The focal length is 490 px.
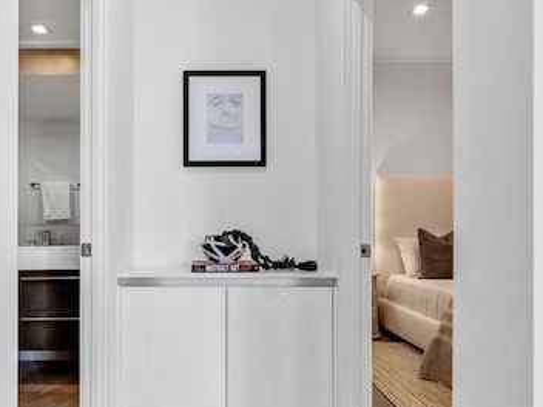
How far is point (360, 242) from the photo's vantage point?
2.23 meters

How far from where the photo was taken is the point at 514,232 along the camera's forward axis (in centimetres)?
100

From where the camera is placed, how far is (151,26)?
276cm

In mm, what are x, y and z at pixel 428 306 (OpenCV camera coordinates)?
(1194, 803, 3924)

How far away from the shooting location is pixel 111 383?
209 centimetres

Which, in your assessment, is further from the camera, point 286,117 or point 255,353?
point 286,117

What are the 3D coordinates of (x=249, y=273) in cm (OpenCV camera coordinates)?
(-11, 34, 234)

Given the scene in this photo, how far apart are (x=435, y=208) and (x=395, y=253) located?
1.95 ft

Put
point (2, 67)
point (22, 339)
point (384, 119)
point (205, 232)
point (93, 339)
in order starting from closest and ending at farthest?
1. point (2, 67)
2. point (93, 339)
3. point (205, 232)
4. point (22, 339)
5. point (384, 119)

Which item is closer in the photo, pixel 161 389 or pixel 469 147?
pixel 469 147

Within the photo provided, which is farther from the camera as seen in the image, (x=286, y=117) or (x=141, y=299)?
(x=286, y=117)

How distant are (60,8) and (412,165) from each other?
137 inches

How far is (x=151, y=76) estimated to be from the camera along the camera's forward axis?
2755 mm

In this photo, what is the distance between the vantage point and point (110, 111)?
214 cm

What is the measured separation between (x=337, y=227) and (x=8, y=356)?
1617mm

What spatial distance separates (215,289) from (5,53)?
146 cm

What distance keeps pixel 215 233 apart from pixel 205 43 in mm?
1074

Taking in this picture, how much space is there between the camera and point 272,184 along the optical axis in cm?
281

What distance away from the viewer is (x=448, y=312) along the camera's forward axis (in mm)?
3537

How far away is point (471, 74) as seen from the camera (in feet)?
3.84

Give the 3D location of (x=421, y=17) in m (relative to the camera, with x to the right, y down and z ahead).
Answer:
(1.21, -1.51, 4.28)

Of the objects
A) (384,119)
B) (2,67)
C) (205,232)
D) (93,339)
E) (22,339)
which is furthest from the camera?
(384,119)

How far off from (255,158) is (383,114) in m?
2.59
